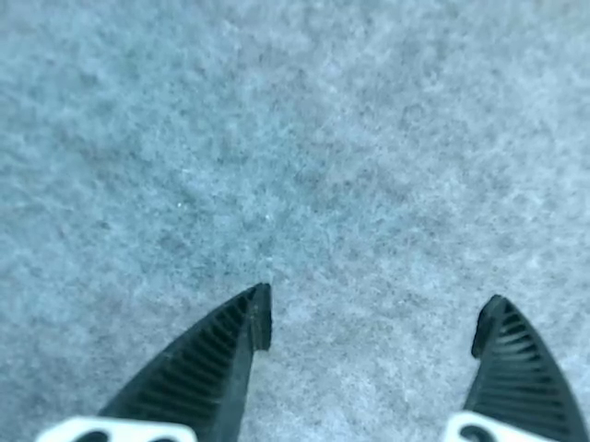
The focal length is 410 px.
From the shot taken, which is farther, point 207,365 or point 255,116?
point 255,116

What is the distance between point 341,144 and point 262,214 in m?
0.033

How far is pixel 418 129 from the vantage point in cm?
13.0

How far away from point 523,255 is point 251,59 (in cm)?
10.6

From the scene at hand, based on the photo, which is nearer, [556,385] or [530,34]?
[556,385]

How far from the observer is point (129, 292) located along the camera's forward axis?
0.127 metres

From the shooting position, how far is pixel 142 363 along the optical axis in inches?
5.09

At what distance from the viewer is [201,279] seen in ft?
0.420

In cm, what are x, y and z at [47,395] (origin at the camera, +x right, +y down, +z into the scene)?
(-7.9, 5.4, 12.8)

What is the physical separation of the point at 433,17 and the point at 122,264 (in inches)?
4.76

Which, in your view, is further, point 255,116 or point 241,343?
point 255,116

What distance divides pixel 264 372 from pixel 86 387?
0.055 m

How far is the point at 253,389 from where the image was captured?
0.429 ft

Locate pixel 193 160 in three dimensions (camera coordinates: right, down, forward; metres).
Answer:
(-0.034, -0.018, 0.125)

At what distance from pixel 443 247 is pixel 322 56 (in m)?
0.071

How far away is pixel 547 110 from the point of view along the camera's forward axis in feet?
0.437

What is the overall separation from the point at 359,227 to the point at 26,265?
101mm

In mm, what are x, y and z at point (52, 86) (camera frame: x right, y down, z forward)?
(-73, -39, 120)

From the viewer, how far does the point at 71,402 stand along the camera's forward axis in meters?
0.128

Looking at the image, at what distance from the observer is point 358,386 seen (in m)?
0.135

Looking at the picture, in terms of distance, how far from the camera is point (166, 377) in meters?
0.083
